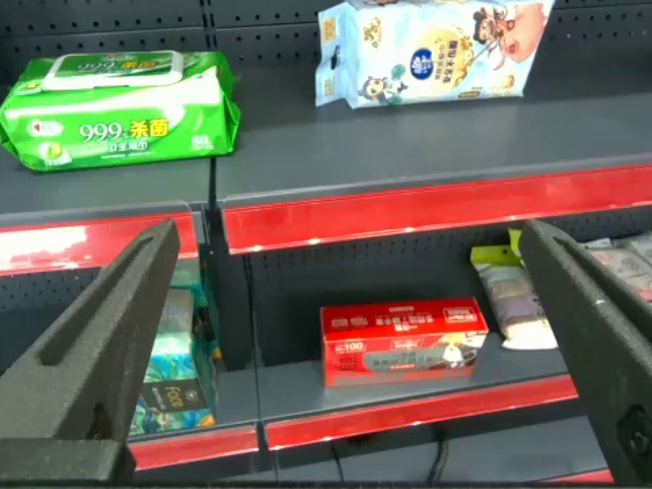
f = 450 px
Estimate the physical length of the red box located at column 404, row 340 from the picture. About 236 mm
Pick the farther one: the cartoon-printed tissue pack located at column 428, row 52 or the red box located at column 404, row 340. The red box
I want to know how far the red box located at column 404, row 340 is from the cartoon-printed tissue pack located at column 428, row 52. About 375 mm
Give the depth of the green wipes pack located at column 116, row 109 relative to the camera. About 387 mm
